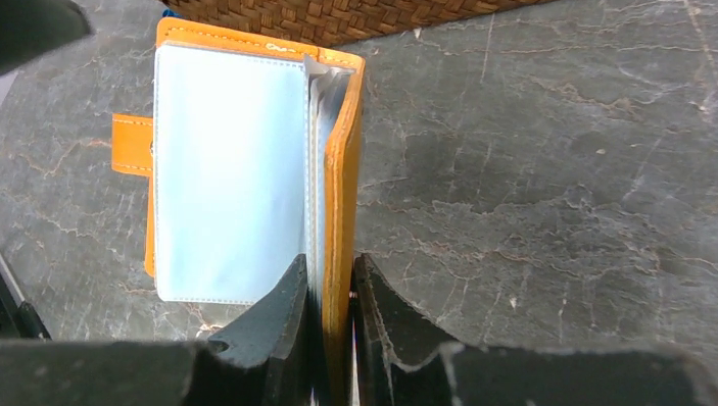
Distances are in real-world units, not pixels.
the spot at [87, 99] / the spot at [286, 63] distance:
38 cm
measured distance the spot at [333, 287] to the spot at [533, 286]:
12 cm
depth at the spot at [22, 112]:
50 cm
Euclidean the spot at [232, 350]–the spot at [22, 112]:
58 cm
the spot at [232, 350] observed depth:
7 cm
